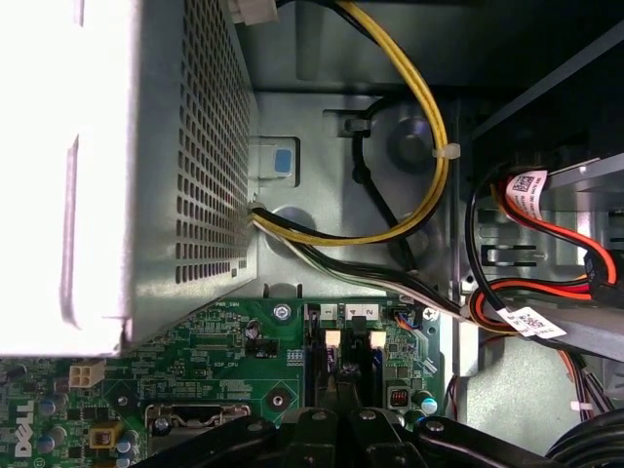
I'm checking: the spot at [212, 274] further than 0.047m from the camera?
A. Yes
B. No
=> A. Yes
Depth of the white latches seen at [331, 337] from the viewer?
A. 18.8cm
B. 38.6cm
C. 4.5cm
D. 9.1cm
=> A. 18.8cm
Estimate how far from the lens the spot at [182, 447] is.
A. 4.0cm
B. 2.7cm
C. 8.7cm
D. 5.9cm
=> C. 8.7cm
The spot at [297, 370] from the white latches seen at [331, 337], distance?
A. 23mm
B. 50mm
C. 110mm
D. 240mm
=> A. 23mm
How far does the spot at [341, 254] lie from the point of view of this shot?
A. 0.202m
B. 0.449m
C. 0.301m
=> A. 0.202m
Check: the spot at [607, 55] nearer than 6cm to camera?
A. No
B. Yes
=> A. No
